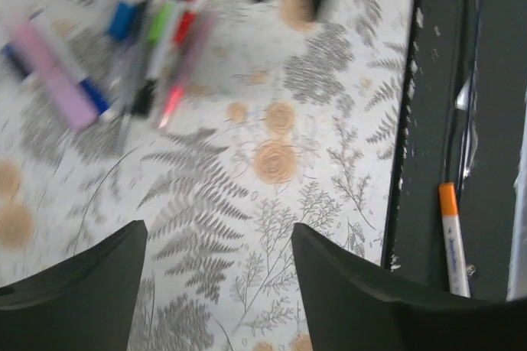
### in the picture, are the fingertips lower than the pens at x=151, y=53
Yes

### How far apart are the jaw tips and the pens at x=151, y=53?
Approximately 21.0 cm

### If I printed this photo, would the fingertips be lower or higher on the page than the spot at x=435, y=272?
Higher

